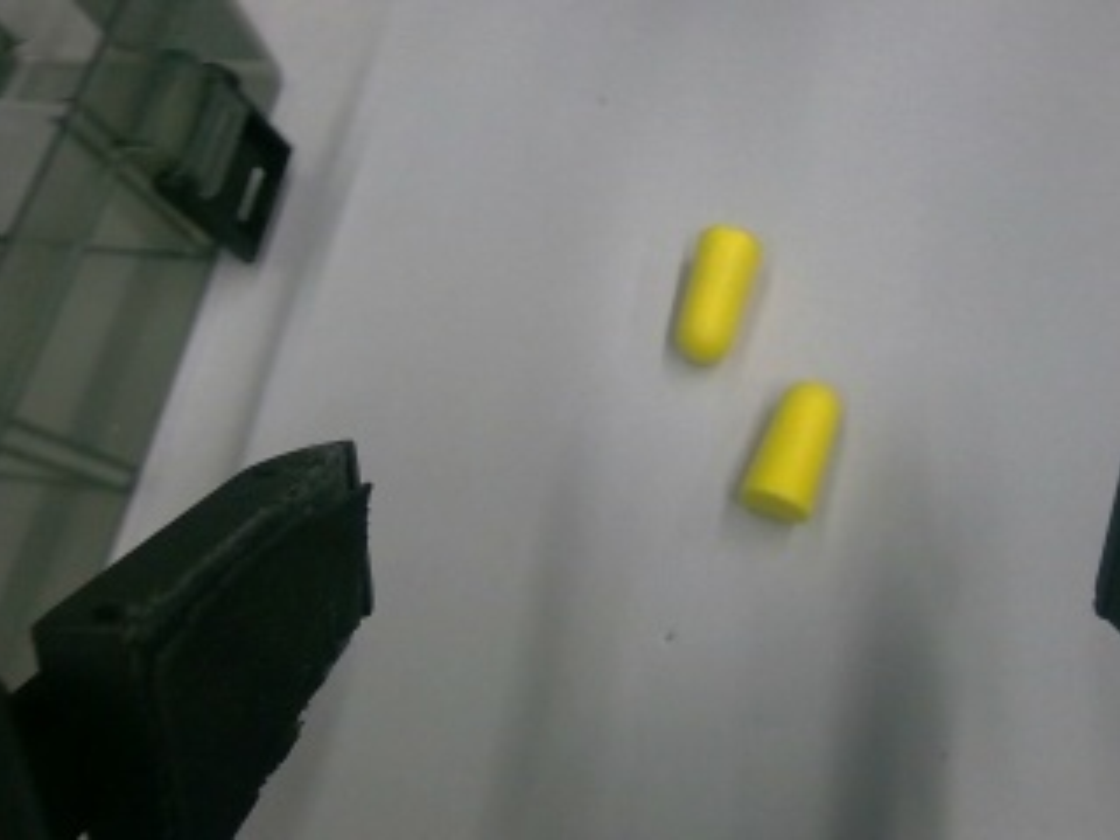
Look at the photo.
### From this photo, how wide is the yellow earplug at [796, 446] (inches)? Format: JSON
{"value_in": 0.4}

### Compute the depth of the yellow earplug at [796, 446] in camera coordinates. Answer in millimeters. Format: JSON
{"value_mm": 128}

